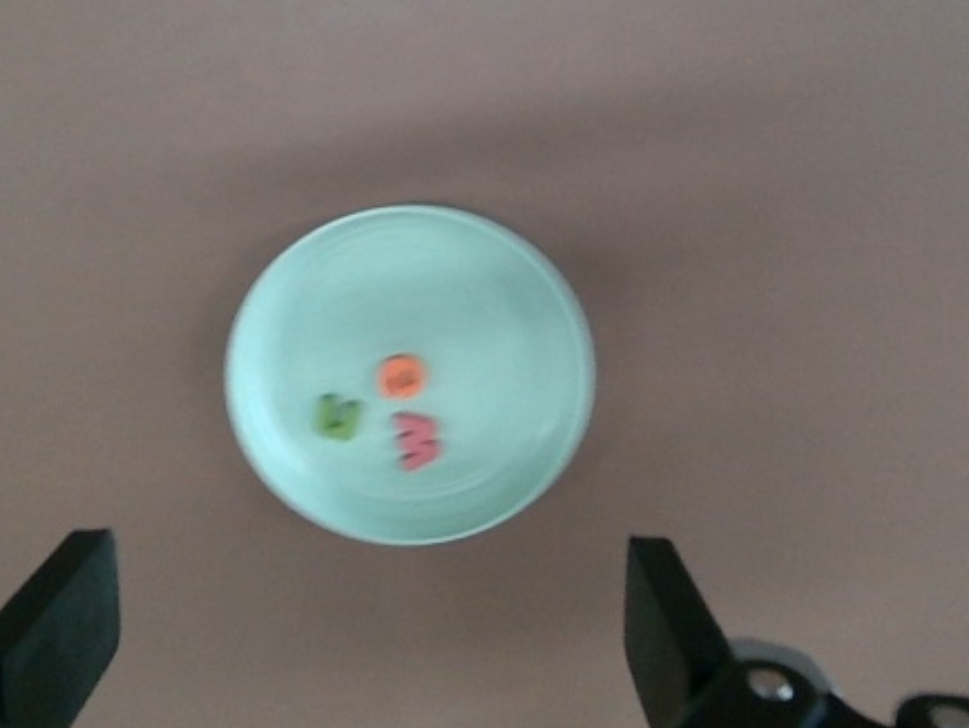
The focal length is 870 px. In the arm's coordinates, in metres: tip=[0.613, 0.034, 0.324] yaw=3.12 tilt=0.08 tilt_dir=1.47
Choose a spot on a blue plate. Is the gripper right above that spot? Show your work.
Blue plate: at (414, 356)
Where the gripper would land: (414, 234)
Error right in the picture ≈ 0.000 m
Error up in the picture ≈ -0.071 m
Picture right, in the arm's axes = (cos(yaw), sin(yaw)) = (cos(3.12), sin(3.12)) = (-1.000, 0.022)
Picture up, in the arm's axes = (-sin(yaw), cos(yaw)) = (-0.022, -1.000)
Move = error right × picture right + error up × picture up = 0.000 × (-1.000, 0.022) + (-0.071) × (-0.022, -1.000) = (0.002, 0.071) m
Target = tip + move = (0.613, 0.034) + (0.002, 0.071) = (0.615, 0.105) m
Length of the move = √(0.002² + 0.071²) = 0.071 m
Lined up (within 0.02 m)? 0.071 ≥ 0.02, so no
